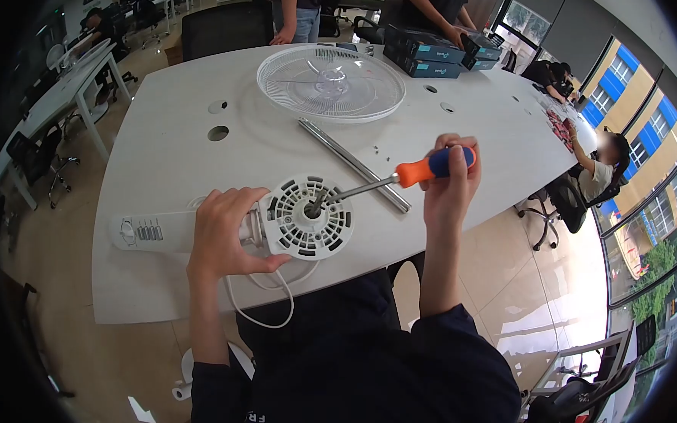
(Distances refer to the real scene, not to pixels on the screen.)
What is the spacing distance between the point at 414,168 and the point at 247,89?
0.636m

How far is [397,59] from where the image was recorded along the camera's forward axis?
839 mm

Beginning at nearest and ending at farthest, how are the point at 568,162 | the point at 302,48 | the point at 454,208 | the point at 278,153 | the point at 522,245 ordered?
the point at 454,208, the point at 278,153, the point at 302,48, the point at 568,162, the point at 522,245

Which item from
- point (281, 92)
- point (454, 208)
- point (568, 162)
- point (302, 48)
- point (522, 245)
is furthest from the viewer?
point (522, 245)

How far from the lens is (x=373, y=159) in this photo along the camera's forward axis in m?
0.559

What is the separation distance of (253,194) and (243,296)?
0.644 ft

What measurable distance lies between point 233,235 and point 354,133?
0.440 m

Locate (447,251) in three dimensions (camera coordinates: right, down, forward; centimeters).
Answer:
(15.4, 6.0, 30.4)

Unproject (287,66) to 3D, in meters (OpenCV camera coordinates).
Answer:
(-0.180, -0.481, 0.666)

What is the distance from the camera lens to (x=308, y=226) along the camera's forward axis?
0.985 ft

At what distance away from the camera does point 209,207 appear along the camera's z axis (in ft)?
0.873

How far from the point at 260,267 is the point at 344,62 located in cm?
75.5

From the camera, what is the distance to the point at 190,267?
0.269 meters

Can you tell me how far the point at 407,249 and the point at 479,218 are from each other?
0.913 ft

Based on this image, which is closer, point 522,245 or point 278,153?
point 278,153

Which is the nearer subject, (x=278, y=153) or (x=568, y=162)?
(x=278, y=153)

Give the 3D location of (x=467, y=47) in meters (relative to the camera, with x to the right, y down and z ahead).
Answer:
(0.641, -0.806, 0.822)

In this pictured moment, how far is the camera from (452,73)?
879 millimetres

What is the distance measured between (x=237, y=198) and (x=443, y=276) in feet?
1.035

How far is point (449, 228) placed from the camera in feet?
0.917

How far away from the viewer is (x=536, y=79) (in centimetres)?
136.1

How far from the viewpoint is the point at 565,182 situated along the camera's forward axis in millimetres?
1038
